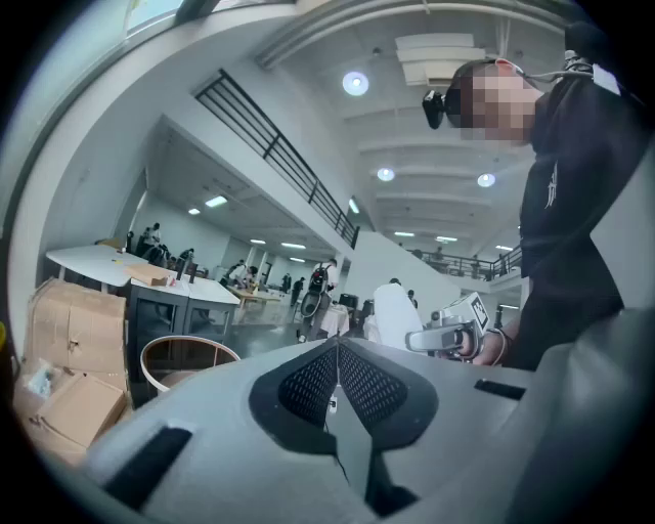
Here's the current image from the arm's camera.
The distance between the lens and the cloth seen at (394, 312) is 0.7 feet.
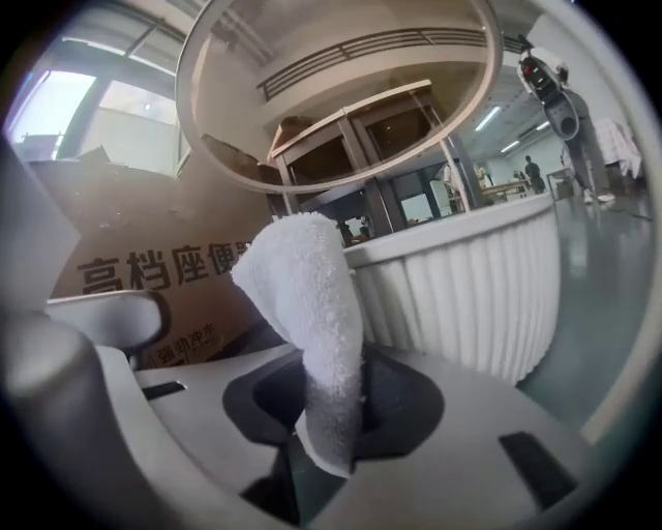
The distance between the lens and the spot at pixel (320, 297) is 0.3 feet.
